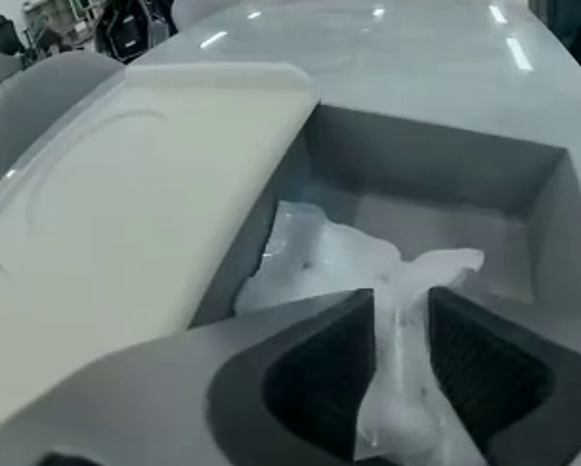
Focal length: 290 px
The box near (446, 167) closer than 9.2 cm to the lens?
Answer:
no
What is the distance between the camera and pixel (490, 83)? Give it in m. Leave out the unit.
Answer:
0.207
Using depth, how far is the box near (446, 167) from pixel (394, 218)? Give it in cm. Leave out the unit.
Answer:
4.5
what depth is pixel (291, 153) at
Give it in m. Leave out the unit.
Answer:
0.130
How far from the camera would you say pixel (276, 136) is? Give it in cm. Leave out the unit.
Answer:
12.0
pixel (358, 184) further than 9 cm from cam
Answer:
yes
